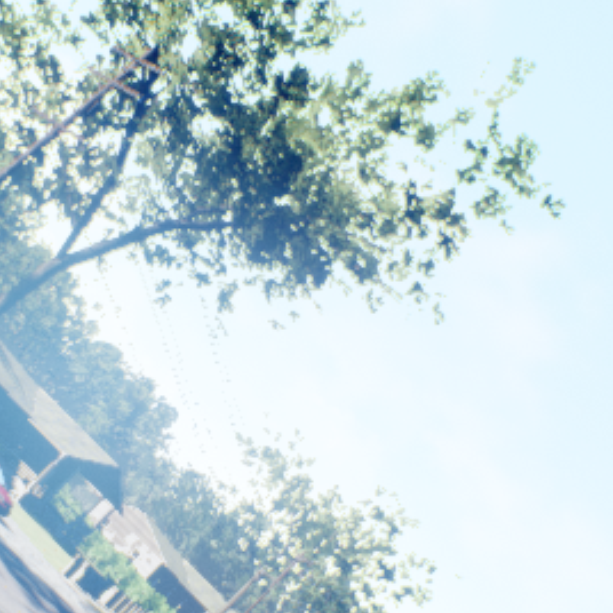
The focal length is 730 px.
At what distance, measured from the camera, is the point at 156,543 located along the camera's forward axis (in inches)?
2739

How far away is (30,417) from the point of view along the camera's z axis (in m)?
46.8

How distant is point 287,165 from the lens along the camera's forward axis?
24.7 m

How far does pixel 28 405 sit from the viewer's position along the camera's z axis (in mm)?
47919

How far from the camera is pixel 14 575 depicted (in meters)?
21.9

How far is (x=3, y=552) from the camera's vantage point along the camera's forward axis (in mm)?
23598
